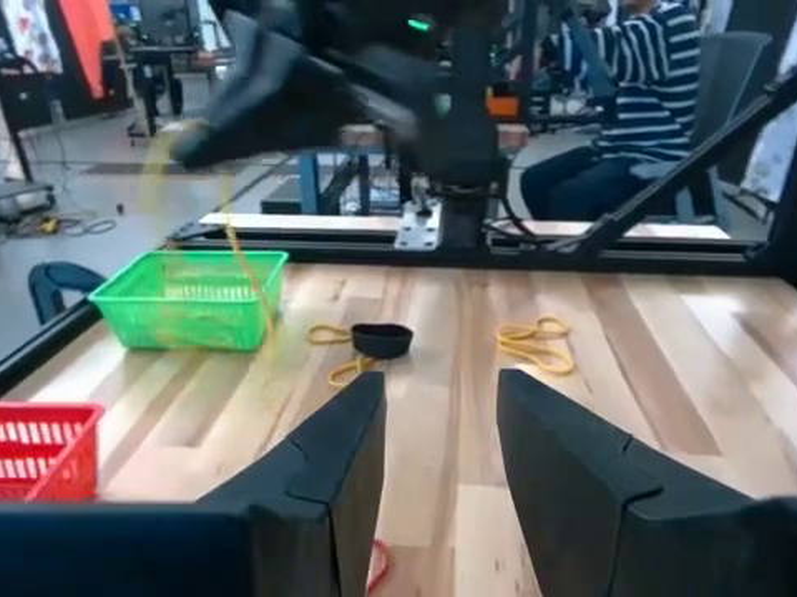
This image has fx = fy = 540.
### To find the red basket at column 9, row 453 in a copy of this photo rotated 180 degrees, should you look on the right or left?
right

### Hit the red basket at column 9, row 453 from its left side, as seen in the image: would it move toward the picture's middle?
yes

